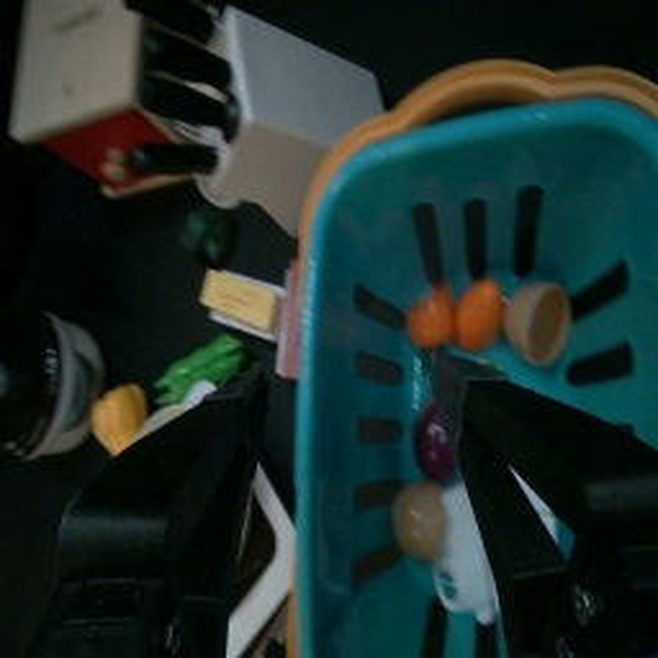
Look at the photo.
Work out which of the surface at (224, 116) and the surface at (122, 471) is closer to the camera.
surface at (122, 471)
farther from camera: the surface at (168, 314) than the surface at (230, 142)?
Yes.
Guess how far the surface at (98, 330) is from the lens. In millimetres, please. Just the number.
459
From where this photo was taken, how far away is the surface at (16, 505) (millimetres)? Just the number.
464
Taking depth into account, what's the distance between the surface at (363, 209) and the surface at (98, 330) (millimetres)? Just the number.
367
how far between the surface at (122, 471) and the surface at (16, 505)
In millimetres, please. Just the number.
519
